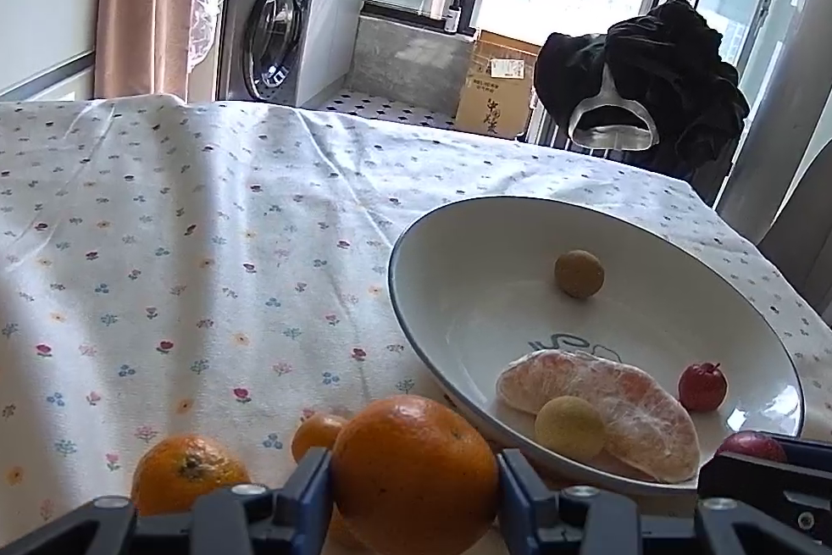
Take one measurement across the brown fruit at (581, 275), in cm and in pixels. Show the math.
Actual size ≈ 3.0 cm
Opposite edges: (553, 266), (603, 282)
Apparent size = √((603 - 553)² + (282 - 266)²) = 52 px
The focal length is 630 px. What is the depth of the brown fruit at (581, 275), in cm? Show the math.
Depth = focal length × actual size / apparent size = 630 × 3.0 / 52 = 36.3 cm
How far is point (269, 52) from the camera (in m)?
1.77
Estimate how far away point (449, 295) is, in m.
0.30
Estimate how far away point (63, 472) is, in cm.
18.4
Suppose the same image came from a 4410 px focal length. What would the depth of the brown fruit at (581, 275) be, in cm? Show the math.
Depth = focal length × actual size / apparent size = 4410 × 3.0 / 52 = 254.4 cm
